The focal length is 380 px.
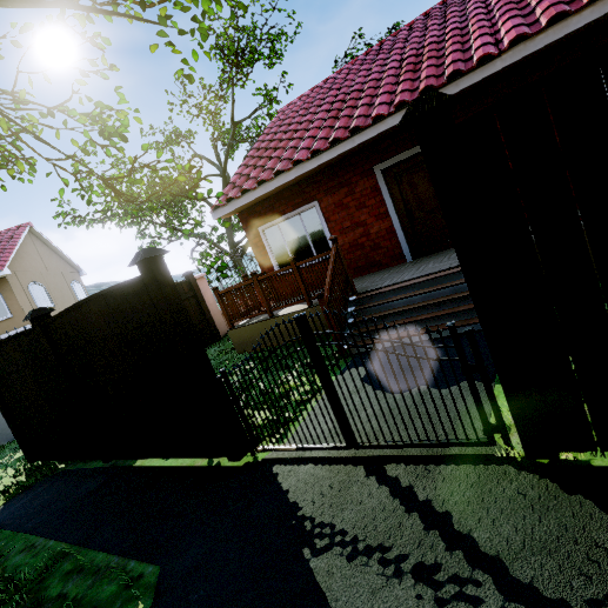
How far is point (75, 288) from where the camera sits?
28463 millimetres

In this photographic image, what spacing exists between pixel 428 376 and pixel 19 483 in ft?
25.2

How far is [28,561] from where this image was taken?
4.49 meters

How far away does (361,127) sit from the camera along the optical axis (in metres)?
7.29

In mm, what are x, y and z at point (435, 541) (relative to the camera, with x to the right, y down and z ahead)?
(871, 1543, 2457)

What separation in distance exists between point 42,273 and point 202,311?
1812 centimetres

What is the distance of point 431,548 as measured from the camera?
2.42 m

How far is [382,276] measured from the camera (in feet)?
25.5

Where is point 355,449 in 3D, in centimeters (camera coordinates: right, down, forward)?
(52, 142, 370)

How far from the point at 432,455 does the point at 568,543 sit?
1.23 meters

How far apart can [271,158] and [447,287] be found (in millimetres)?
5979

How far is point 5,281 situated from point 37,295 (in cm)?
236

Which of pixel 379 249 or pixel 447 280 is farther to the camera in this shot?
pixel 379 249

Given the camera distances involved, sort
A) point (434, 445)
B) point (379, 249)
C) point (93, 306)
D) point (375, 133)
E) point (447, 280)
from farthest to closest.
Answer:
point (379, 249), point (375, 133), point (447, 280), point (93, 306), point (434, 445)

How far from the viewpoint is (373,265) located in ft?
29.1

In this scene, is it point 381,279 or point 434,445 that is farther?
point 381,279

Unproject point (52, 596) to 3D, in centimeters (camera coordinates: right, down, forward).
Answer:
(-228, 266, 370)

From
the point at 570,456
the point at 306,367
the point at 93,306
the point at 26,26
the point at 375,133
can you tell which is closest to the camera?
the point at 26,26

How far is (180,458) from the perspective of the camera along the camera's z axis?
5194 millimetres

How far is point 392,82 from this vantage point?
7.89 m

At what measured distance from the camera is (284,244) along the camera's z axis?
1001 cm

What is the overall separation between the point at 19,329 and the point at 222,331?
1463 centimetres
